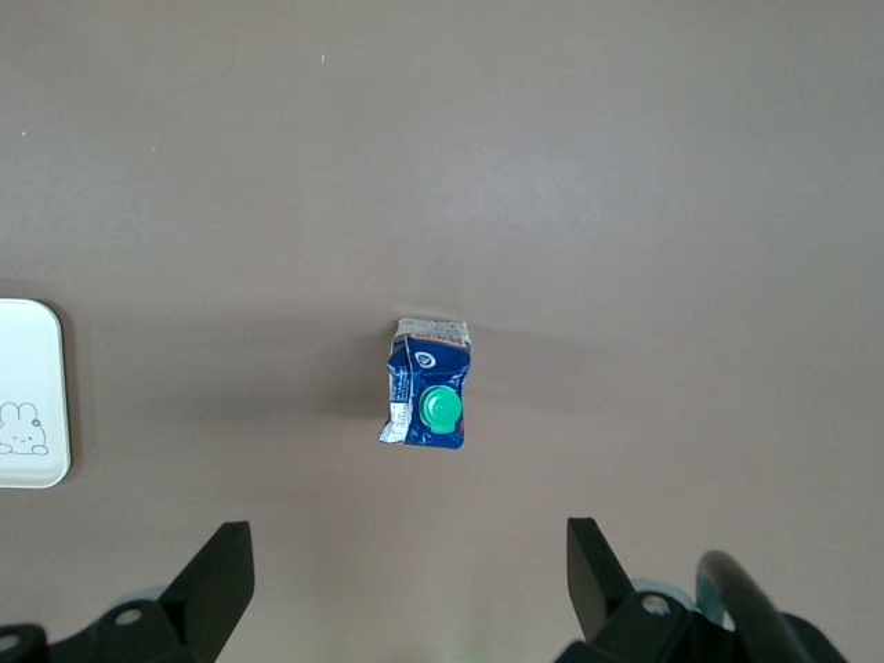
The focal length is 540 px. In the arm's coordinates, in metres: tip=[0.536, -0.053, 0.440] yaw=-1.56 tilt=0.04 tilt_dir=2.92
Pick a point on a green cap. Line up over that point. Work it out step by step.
Green cap: pixel (439, 401)
Where the gripper would land: (431, 355)
Gap right in the picture ≈ 0.006 m
Gap up in the picture ≈ -0.032 m
Picture right, in the arm's axes = (cos(yaw), sin(yaw)) = (cos(-1.56), sin(-1.56)) = (0.011, -1.000)
Picture up, in the arm's axes = (-sin(yaw), cos(yaw)) = (1.000, 0.011)
Move = gap right × picture right + gap up × picture up = 0.006 × (0.011, -1.000) + (-0.032) × (1.000, 0.011) = (-0.032, -0.006) m
Goal = tip + move = (0.536, -0.053) + (-0.032, -0.006) = (0.504, -0.059) m
Length of the move = √((-0.032)² + (-0.006)²) = 0.033 m
Lined up to begin with (within 0.02 m)? 0.033 ≥ 0.02, so no
